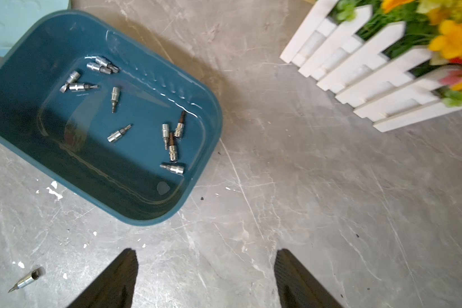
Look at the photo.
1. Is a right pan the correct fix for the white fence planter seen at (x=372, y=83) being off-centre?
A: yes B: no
A
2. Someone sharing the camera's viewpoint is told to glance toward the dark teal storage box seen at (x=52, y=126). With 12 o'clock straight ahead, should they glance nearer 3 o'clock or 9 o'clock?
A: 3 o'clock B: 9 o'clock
B
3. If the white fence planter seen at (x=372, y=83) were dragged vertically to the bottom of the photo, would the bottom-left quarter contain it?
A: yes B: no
B
